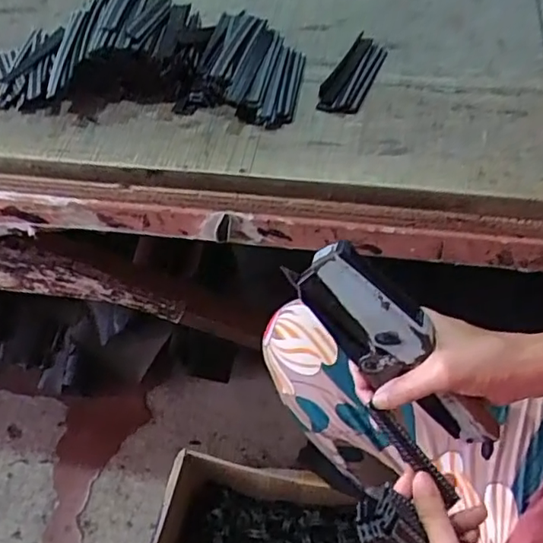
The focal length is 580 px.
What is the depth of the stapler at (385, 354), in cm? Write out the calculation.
Edge pixels: (316, 251), (489, 457)
Real size ≈ 18.6 cm
Size in pixels = √((489 - 316)² + (457 - 251)²) = 269 px
Depth = focal length · real size / size in pixels = 580 · 18.6 / 269 = 40.1 cm
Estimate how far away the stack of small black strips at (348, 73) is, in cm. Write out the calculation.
Edge pixels: (363, 32), (321, 111)
Real size ≈ 8.1 cm
Size in pixels = √((363 - 321)² + (111 - 32)²) = 89 px
Depth = focal length · real size / size in pixels = 580 · 8.1 / 89 = 52.8 cm
